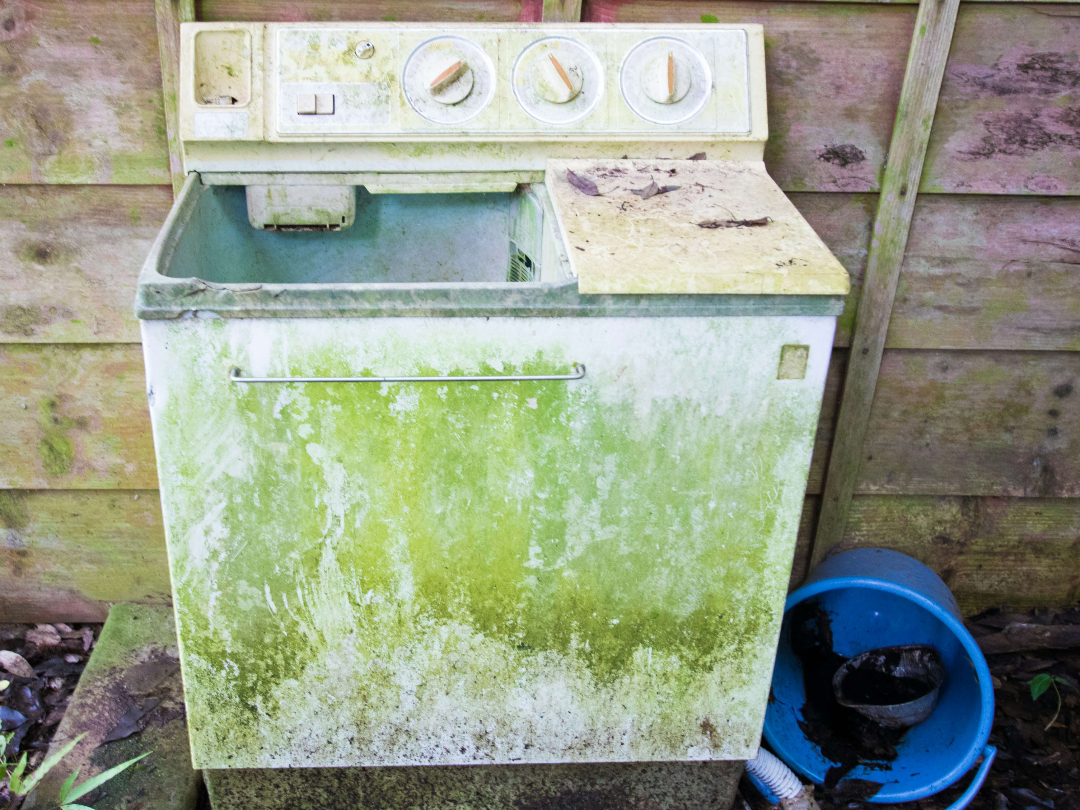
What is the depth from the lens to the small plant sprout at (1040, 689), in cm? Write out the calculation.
Edge pixels: (1046, 673), (1046, 731)
Actual size across the view ≈ 13.1 cm
Size in pixels = 731 - 673 = 58 px
Focal length ≈ 870 px
Depth = focal length * actual size / size in pixels = 870 * 13.1 / 58 = 196.5 cm
